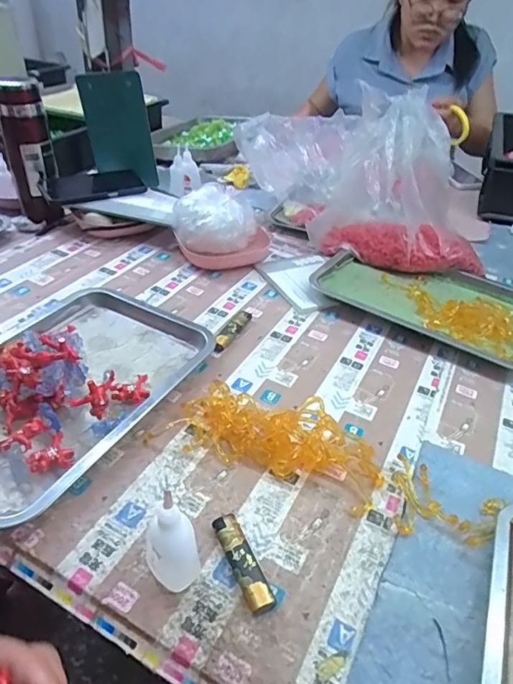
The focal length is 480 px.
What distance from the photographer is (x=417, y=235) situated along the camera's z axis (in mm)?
717

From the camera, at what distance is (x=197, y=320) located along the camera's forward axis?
2.046ft

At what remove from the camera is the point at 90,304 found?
0.623 m

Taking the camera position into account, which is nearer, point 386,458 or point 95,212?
point 386,458

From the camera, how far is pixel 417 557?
0.390m

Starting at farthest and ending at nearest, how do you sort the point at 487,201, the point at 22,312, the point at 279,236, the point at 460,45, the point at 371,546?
the point at 460,45 → the point at 487,201 → the point at 279,236 → the point at 22,312 → the point at 371,546

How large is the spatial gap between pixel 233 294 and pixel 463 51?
3.062 ft

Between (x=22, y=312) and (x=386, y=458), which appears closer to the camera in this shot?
(x=386, y=458)

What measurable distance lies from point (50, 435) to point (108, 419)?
54mm

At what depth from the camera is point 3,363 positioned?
48.4 cm

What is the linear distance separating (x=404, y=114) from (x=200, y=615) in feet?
2.306

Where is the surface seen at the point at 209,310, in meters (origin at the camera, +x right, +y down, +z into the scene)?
(-0.062, -0.041, 0.641)

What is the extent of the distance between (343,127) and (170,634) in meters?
0.894

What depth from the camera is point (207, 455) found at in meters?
0.458

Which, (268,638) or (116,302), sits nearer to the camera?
(268,638)

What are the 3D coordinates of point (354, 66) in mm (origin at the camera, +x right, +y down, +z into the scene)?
(249, -699, 1225)

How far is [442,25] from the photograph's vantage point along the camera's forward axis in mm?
1078

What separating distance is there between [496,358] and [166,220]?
517 mm

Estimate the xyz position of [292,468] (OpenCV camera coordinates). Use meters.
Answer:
(0.033, 0.116, 0.444)

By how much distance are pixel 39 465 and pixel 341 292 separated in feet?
1.454

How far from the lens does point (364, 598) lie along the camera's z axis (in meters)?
0.364

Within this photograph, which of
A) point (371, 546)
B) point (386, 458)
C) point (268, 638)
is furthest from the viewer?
point (386, 458)

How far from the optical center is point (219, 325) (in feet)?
2.007
